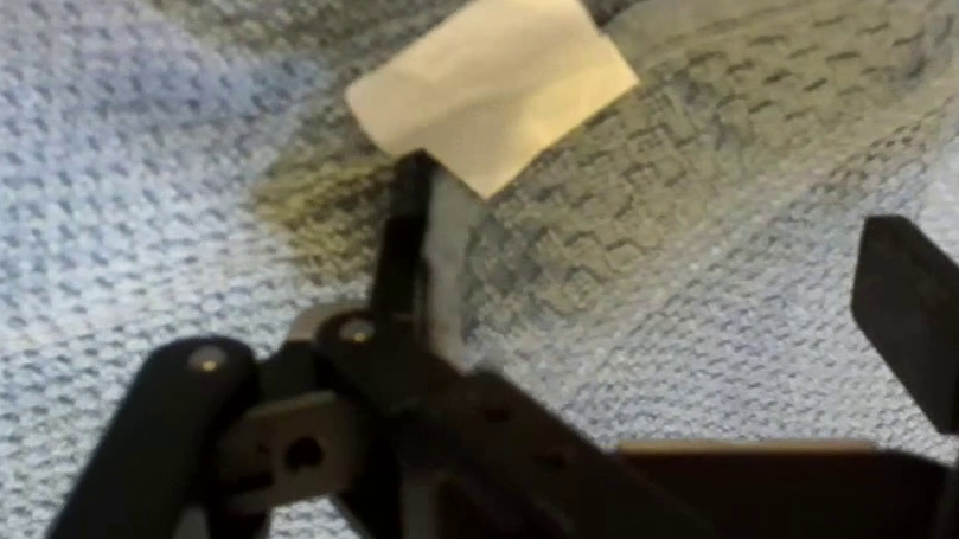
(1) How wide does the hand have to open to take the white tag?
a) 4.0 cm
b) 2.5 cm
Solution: a) 4.0 cm
